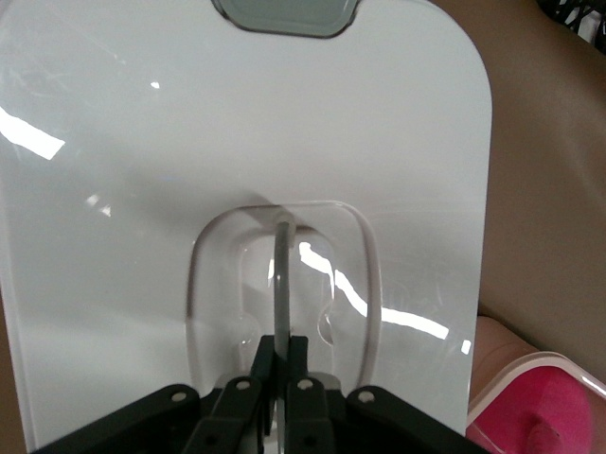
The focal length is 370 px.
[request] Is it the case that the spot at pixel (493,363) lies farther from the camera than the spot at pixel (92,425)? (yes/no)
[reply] yes
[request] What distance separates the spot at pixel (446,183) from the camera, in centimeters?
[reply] 20.2
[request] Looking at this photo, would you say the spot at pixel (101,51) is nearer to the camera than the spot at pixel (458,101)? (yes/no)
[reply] yes
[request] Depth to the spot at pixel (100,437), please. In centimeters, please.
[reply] 9.3
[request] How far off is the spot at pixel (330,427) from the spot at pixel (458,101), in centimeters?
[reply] 17.5
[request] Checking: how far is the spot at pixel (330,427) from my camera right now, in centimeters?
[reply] 9.1
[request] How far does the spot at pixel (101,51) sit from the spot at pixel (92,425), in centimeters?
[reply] 13.7
